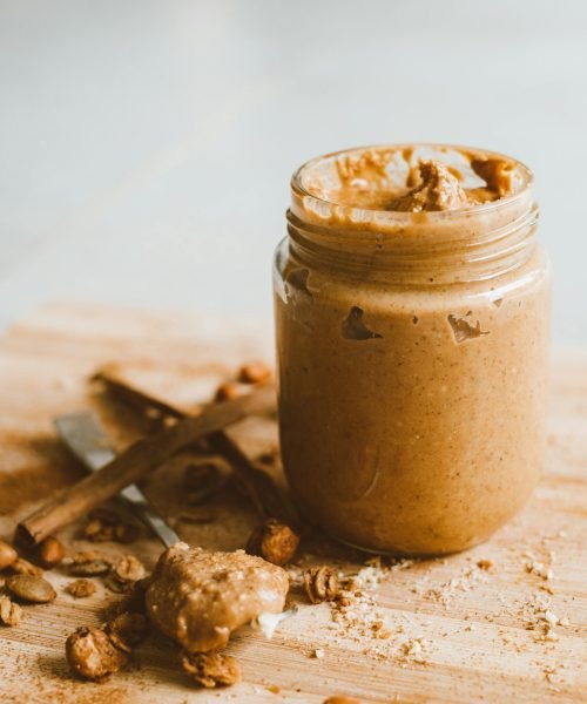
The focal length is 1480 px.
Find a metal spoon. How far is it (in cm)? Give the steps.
Position in the image: (102, 454)
Edge pixels: (66, 414), (173, 545)
Size in the image = √((173 − 66)² + (545 − 414)²) = 169 px
Actual size ≈ 4.7 cm
Depth = focal length × actual size ÷ size in the image = 1480 × 4.7 ÷ 169 = 41.2 cm
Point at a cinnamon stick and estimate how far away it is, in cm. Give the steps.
Position in the image: (139, 464)
Edge pixels: (17, 536), (272, 388)
Size in the image = √((272 − 17)² + (536 − 388)²) = 295 px
Actual size ≈ 7.7 cm
Depth = focal length × actual size ÷ size in the image = 1480 × 7.7 ÷ 295 = 38.6 cm
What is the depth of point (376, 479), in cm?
35.0
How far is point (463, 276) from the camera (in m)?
0.331
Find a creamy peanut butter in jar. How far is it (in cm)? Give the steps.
Position in the image: (411, 345)
Edge pixels: (411, 553), (415, 144)
Size in the image = √((415 − 411)² + (553 − 144)²) = 409 px
Actual size ≈ 9.4 cm
Depth = focal length × actual size ÷ size in the image = 1480 × 9.4 ÷ 409 = 34.0 cm
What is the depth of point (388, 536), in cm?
35.8
